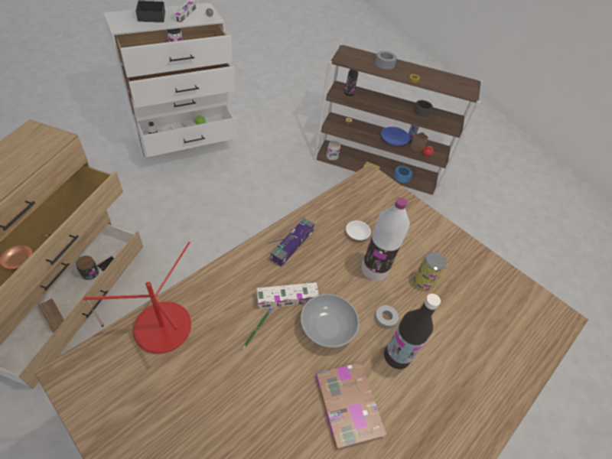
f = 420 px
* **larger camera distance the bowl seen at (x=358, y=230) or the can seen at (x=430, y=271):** the bowl
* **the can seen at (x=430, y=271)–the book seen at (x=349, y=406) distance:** 44.8 cm
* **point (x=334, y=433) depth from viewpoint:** 99.6 cm
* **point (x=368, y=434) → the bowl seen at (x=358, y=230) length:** 64.9 cm
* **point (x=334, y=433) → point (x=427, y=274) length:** 51.9 cm
